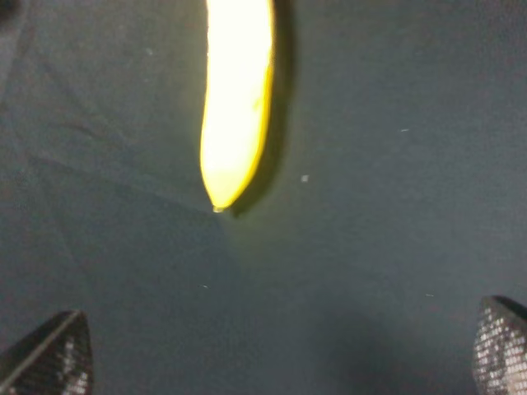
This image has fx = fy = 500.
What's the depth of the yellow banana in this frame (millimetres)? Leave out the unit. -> 249
